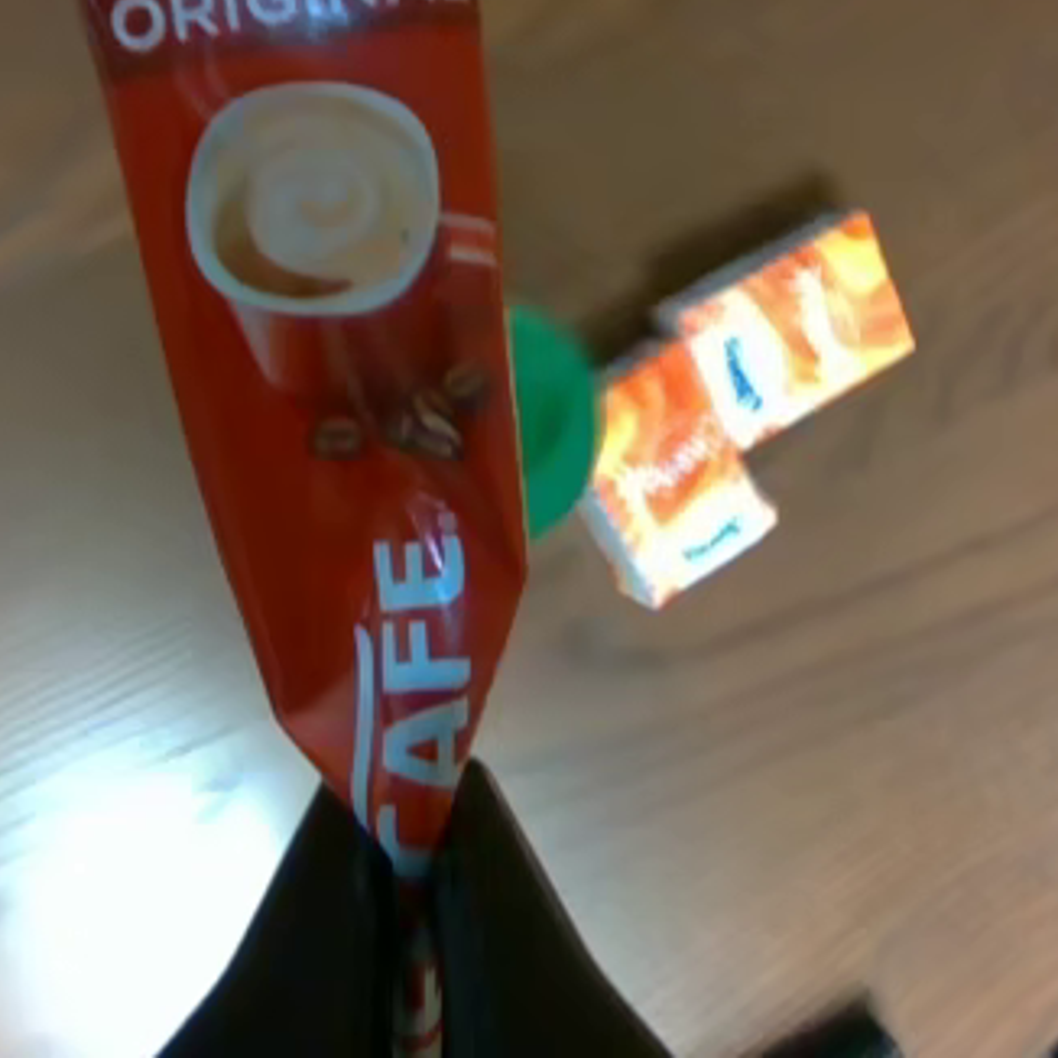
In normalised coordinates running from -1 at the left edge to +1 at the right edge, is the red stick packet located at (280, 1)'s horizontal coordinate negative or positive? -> negative
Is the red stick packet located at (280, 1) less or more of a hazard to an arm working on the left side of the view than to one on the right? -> more
